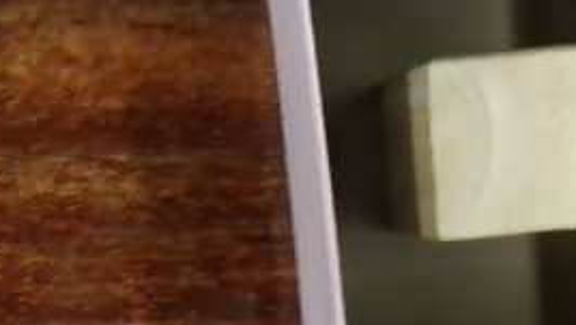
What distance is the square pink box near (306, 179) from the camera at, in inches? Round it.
It's 14 inches away.

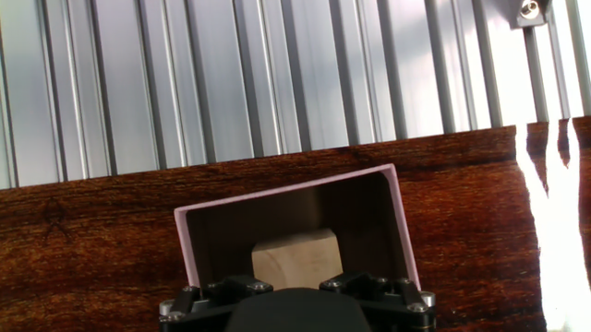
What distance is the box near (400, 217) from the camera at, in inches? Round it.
It's 11 inches away.

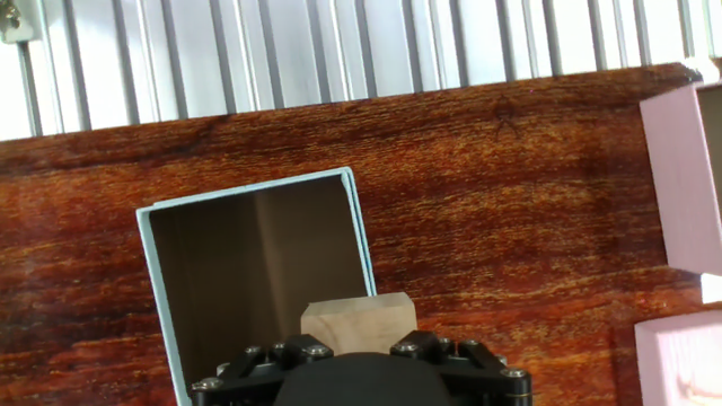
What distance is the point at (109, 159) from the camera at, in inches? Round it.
It's 17 inches away.

